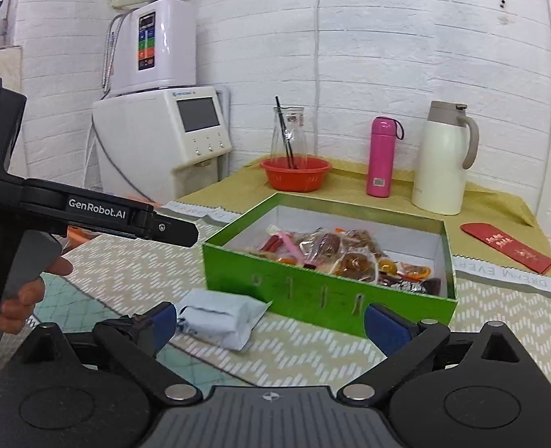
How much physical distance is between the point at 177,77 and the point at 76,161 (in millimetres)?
527

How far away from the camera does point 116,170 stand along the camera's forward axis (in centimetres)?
90.8

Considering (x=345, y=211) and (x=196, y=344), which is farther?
(x=345, y=211)

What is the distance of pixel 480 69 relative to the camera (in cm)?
55.2

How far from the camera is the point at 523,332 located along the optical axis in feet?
0.846

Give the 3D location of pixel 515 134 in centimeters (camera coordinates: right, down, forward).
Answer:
(60.6, -22.9, 56.4)

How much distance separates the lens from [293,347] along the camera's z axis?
11.07 inches

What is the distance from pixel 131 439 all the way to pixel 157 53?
89.3cm

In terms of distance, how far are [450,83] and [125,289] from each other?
31.77 inches

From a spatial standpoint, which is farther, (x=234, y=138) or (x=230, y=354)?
(x=234, y=138)

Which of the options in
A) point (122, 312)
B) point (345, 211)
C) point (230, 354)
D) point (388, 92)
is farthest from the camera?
point (388, 92)

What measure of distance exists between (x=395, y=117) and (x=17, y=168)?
3.804 ft

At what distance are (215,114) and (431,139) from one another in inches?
24.28

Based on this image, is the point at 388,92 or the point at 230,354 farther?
the point at 388,92

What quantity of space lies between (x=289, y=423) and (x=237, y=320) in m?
0.241

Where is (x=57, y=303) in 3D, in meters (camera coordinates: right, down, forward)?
(-0.290, 0.105, 0.318)

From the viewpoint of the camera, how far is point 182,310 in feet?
0.987

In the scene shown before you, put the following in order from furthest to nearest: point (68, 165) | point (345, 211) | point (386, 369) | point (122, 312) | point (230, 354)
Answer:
point (68, 165) → point (345, 211) → point (122, 312) → point (230, 354) → point (386, 369)

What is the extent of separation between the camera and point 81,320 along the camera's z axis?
0.296m

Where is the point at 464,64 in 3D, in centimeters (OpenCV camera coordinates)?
(47.0, -39.7, 56.8)

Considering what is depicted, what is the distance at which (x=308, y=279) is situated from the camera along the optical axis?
11.32 inches

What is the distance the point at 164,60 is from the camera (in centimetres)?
71.3

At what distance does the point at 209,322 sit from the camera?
0.276 meters
